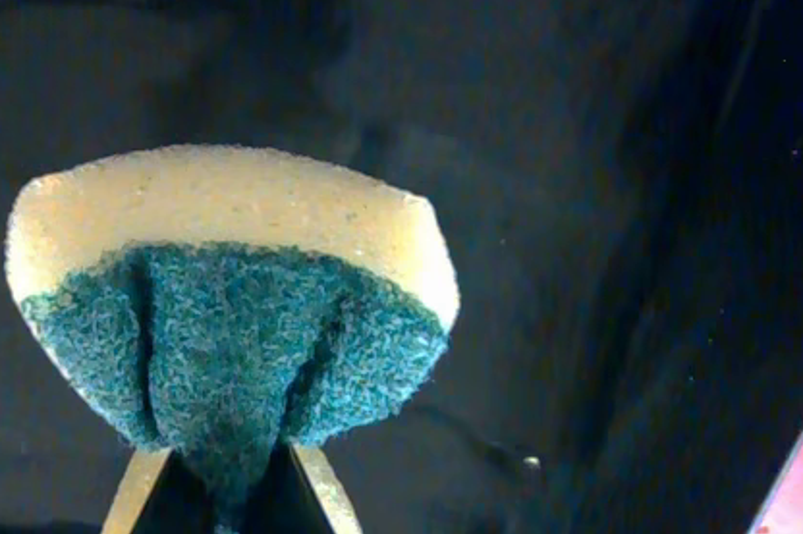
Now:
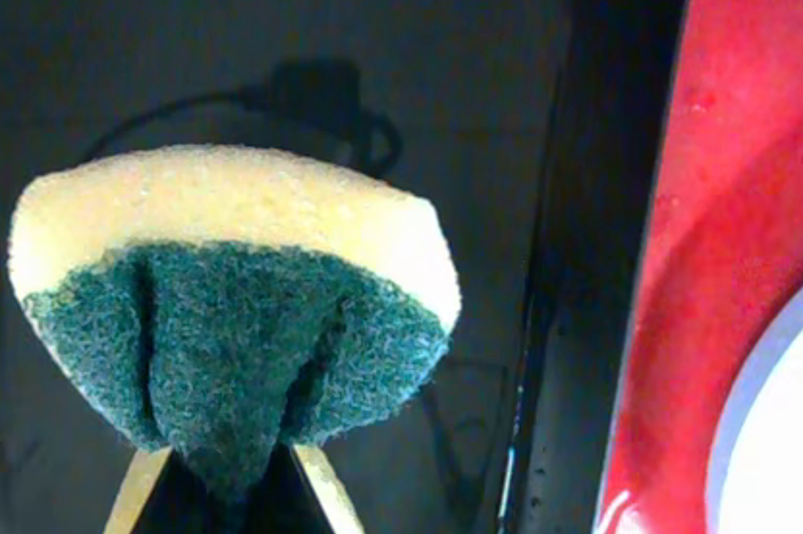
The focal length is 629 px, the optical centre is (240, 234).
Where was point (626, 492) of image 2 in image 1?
hidden
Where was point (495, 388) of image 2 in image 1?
[638, 237]
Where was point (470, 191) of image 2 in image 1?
out of view
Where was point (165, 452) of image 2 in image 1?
on the gripper
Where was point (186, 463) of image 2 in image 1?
on the gripper
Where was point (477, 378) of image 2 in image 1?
[619, 224]
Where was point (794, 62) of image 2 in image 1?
out of view
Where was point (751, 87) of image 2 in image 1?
out of view
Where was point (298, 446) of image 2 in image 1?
on the gripper
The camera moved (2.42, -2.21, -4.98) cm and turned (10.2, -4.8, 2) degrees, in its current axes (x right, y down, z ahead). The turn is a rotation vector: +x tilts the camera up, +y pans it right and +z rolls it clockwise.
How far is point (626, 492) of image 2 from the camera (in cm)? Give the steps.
Match in image 1: hidden, so can't triangulate
Estimated depth ~ 17.4 cm
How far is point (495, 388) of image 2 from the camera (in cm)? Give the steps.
Match in image 1: (638, 237)
Lens distortion: small
With the camera's turn undone = (638, 237) rotated by (-10.2, 4.8, -2) degrees = (725, 338)
Shift in x = 725 - 495 = 230 px
Pixels from centre = 725 - 240 = 485 px
Depth = (focal length * move right - pixels from centre * move ahead) / shift = (629 * 2.42 - 485 * (-4.98)) / 230 = (1522.18 - (-2415.3)) / 230 = 3937.48 / 230 = 17.1 cm
